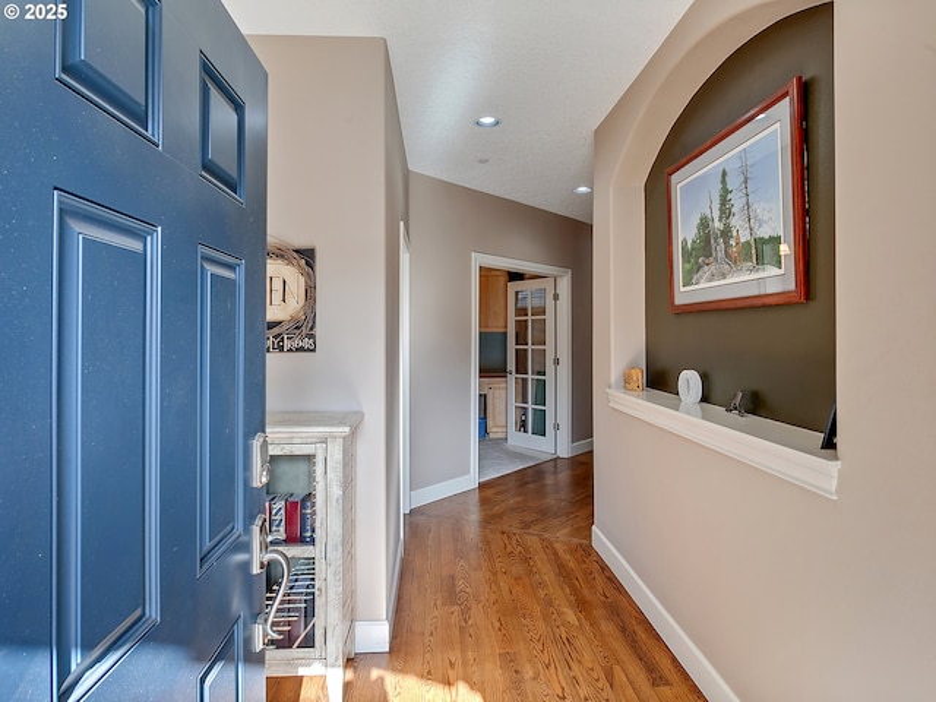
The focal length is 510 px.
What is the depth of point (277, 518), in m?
1.869
